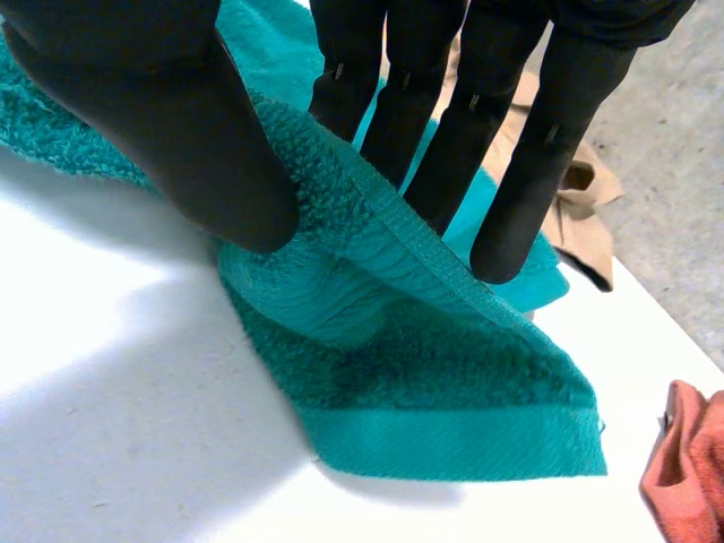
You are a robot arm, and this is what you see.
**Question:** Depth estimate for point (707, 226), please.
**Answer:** around 513 millimetres

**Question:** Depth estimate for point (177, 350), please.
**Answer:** around 137 millimetres

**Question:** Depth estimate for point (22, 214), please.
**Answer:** around 139 millimetres

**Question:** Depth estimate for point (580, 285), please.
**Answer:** around 403 millimetres

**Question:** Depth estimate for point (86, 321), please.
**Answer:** around 128 millimetres

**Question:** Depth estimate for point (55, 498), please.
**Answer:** around 103 millimetres

